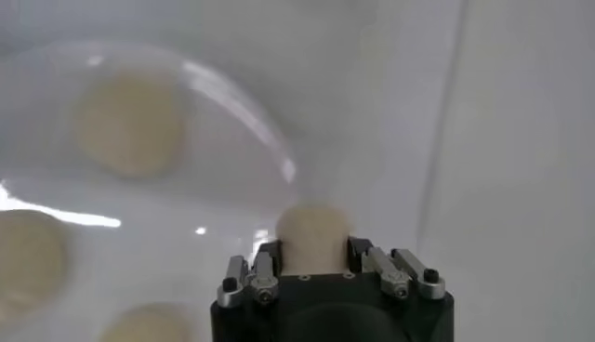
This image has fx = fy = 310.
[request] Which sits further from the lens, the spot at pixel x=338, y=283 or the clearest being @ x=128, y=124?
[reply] The clearest being @ x=128, y=124
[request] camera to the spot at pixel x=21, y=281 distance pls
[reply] Around 24.6 cm
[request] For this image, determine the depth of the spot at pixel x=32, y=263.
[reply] Around 24.8 cm
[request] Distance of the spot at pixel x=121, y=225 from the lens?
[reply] Around 27.6 cm
